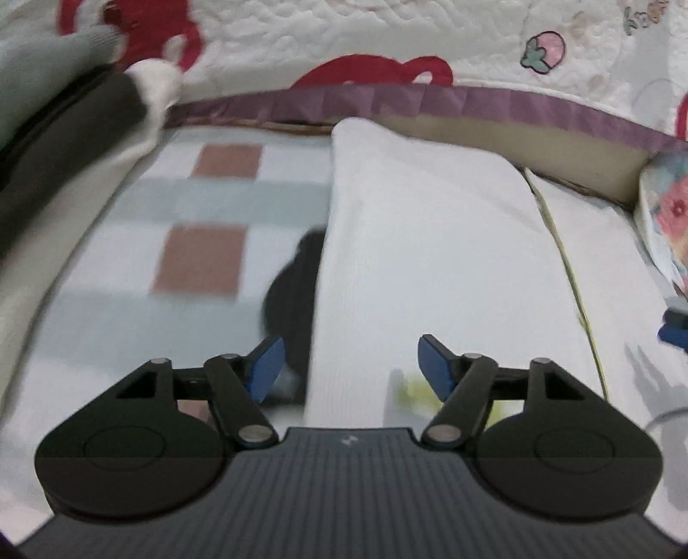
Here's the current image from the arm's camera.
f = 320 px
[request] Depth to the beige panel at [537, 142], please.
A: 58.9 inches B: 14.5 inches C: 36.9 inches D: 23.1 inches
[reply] B
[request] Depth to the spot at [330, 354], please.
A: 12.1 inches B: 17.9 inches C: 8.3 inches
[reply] C
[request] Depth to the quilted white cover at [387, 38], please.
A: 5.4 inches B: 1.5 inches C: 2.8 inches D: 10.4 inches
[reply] D
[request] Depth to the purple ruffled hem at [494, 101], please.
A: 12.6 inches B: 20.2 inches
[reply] A
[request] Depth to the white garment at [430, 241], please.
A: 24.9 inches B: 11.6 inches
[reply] B
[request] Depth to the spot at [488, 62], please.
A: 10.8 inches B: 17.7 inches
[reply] A
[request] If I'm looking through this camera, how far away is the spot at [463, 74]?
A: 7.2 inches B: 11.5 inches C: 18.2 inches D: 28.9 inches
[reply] B
